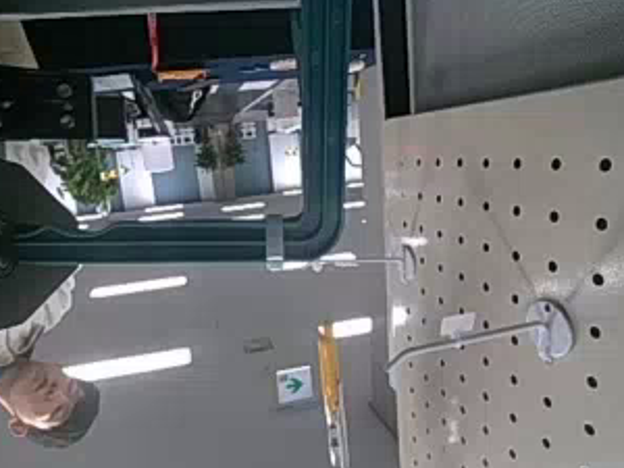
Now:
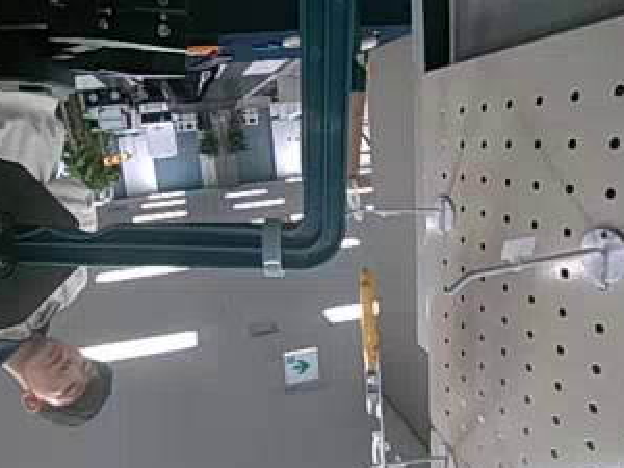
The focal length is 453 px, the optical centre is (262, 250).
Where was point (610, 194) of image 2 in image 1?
[552, 267]
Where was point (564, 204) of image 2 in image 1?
[511, 271]
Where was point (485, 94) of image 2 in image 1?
[439, 149]
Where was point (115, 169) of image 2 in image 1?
[112, 183]
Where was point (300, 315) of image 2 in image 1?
[294, 331]
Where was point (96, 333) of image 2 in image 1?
[89, 350]
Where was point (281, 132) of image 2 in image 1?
[278, 146]
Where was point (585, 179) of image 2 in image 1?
[529, 248]
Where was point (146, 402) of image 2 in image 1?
[138, 421]
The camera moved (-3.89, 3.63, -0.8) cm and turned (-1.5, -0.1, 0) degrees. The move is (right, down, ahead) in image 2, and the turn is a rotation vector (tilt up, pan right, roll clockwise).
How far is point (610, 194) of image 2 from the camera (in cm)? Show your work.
Same point in image 1: (552, 267)
Lens distortion: small
Without the rotation = (552, 267) rotated by (1.5, 0.1, 0) degrees = (553, 255)
Shift in y = 255 − 194 = 61 px
Pixels from centre = 255 − 250 = 5 px
Depth = (focal length × move down − pixels from centre × move ahead) ÷ shift = (453 × 3.63 − 5 × (-0.8)) ÷ 61 = (1644.39 − (-4)) ÷ 61 = 1648.39 ÷ 61 = 27.0 cm
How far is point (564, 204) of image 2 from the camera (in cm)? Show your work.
Same point in image 1: (511, 271)
Lens distortion: small
Without the rotation = (511, 271) rotated by (1.5, 0.1, 0) degrees = (512, 259)
Shift in y = 259 − 204 = 55 px
Pixels from centre = 259 − 250 = 9 px
Depth = (focal length × move down − pixels from centre × move ahead) ÷ shift = (453 × 3.63 − 9 × (-0.8)) ÷ 55 = (1644.39 − (-7.2)) ÷ 55 = 1651.59 ÷ 55 = 30.0 cm
